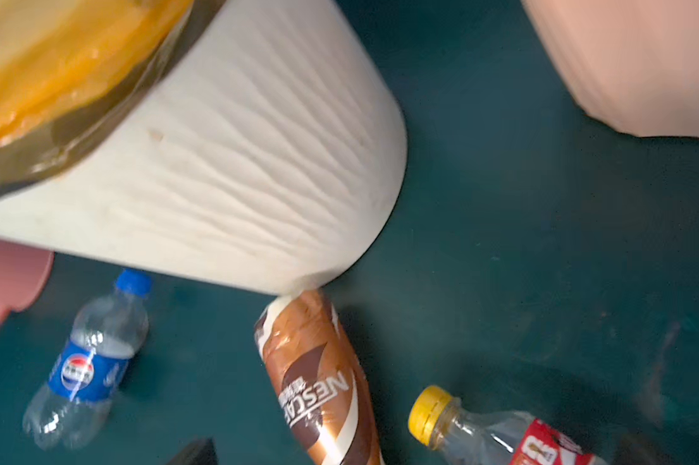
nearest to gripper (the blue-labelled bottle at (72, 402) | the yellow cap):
The yellow cap.
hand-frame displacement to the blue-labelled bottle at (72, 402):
Left: 296 mm; down: 229 mm; forward: 214 mm.
